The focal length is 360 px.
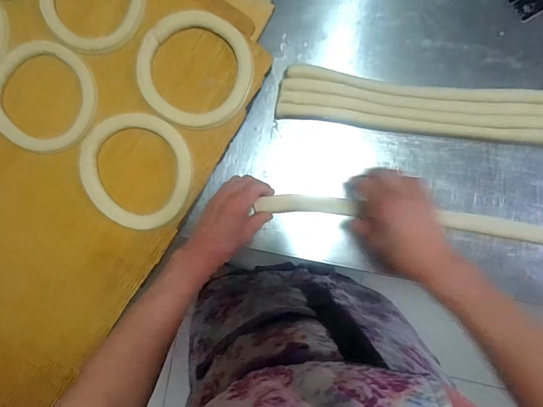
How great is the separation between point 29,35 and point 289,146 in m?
0.46

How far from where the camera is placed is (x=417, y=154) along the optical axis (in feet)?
1.73

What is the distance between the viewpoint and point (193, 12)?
505 millimetres

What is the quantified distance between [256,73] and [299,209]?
0.658 ft

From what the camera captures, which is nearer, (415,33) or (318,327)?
(318,327)

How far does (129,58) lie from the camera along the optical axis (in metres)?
0.53

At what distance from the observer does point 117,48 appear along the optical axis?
528mm

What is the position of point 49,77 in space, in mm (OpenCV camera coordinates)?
(-352, -200, 540)

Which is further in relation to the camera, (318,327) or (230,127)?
(230,127)

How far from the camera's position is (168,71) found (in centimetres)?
51.2

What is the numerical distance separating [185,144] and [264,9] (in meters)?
0.23

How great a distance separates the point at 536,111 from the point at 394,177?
222 mm

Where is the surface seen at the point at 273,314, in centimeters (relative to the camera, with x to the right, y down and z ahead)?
(0.0, 14.2, 47.4)

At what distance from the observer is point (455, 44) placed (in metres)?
0.52

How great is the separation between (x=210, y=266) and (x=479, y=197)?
37.1 centimetres

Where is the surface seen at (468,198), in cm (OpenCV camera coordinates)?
(26.1, -0.7, 52.1)

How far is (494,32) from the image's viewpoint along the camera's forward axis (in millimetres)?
526

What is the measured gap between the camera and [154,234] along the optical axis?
0.51m

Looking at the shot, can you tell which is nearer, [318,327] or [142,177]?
[318,327]

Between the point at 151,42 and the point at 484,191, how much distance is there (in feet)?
1.66

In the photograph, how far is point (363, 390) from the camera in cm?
26.7
